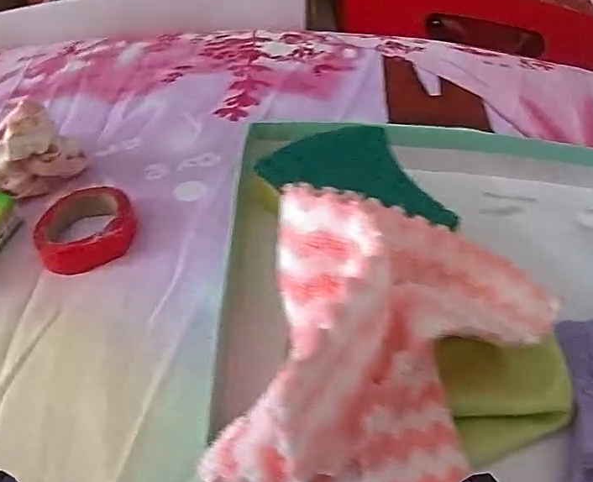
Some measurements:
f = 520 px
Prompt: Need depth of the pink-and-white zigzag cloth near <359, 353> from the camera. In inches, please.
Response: 5.5 inches

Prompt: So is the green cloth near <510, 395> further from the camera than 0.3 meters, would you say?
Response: no

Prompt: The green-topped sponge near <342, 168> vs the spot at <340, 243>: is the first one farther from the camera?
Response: yes

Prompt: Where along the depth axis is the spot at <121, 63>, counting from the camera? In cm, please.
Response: 42.3 centimeters

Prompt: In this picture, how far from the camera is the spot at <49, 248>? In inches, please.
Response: 9.6 inches

